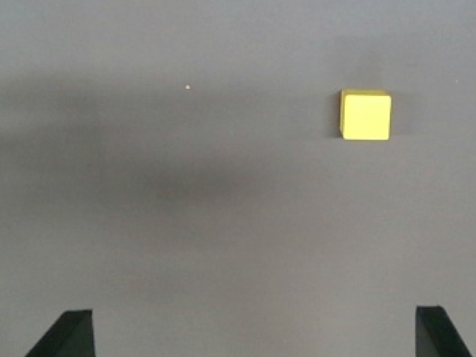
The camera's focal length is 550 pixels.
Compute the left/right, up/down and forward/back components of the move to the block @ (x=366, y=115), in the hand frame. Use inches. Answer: The block @ (x=366, y=115) is 3.8 in to the right, 0.6 in up and 17.1 in forward.
